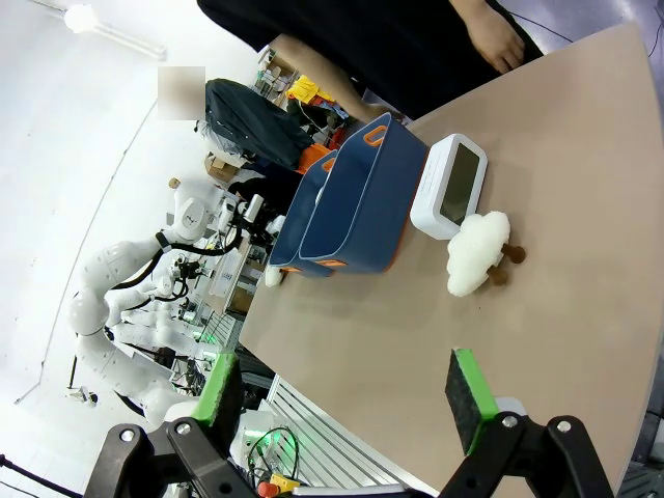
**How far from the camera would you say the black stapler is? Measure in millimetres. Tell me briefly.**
I can't tell, because I don't see any black stapler.

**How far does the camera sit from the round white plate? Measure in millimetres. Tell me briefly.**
I can't find the round white plate in this picture.

